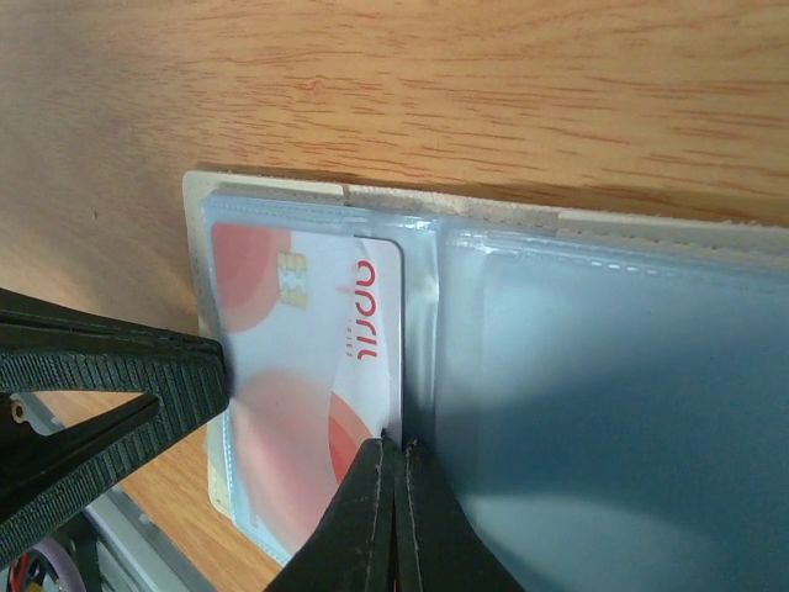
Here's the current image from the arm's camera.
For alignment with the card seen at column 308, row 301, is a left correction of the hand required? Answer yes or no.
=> Yes
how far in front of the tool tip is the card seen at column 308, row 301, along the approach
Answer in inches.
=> 0.6 inches
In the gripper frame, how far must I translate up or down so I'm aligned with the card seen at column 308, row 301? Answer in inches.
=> 1.1 inches up
